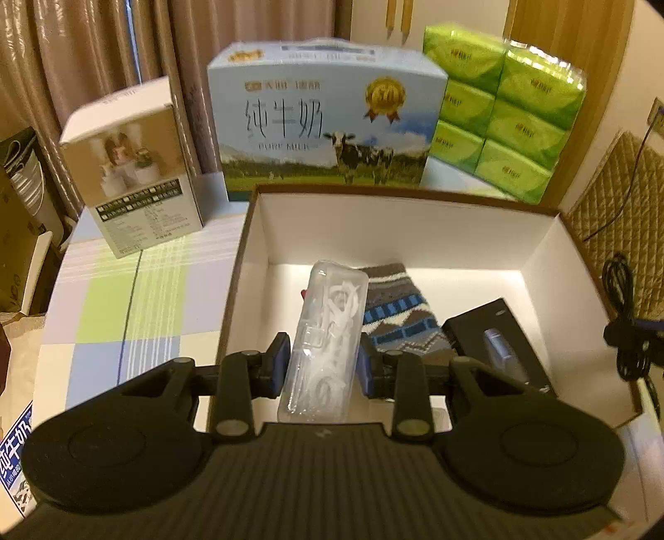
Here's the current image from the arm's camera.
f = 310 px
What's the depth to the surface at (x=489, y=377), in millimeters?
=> 81 mm.
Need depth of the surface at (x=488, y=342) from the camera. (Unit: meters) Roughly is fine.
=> 0.25 m.
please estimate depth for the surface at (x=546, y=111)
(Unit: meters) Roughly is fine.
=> 0.33 m.
